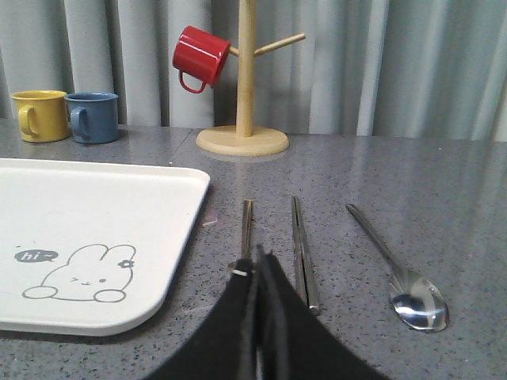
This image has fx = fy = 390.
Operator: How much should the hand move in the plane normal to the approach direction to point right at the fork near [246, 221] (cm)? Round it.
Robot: 1 cm to the left, 10 cm down
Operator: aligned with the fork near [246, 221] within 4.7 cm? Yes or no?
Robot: No
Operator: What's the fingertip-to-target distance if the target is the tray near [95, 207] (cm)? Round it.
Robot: Approx. 31 cm
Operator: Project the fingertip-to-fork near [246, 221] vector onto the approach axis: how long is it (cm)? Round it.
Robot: Approx. 24 cm
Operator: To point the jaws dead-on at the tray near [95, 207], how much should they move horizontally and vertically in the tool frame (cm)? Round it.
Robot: 16 cm to the left, 9 cm down
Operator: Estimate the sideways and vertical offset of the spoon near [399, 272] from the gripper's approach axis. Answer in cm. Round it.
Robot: 11 cm to the right, 10 cm down
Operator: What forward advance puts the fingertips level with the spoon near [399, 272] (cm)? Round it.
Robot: Approx. 16 cm
